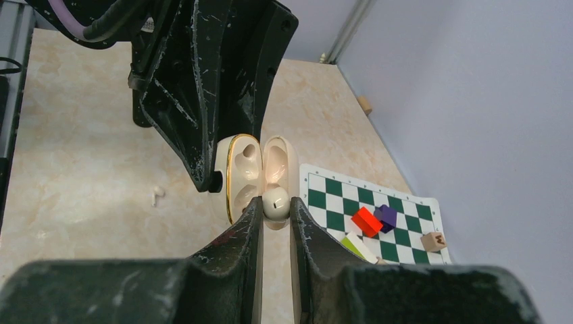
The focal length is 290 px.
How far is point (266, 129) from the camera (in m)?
0.606
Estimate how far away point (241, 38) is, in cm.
19.4
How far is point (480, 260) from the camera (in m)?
0.573
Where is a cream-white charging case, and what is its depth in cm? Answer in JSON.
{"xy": [255, 171], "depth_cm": 16.8}
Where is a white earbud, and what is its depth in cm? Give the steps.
Location: (275, 196)
Endpoints: (276, 187), (276, 221)
Span in the image = 221 − 187 = 34 px
Real span ≈ 1.6 cm
Distance = focal length × real span ÷ span in the image = 290 × 1.6 ÷ 34 = 13.6 cm
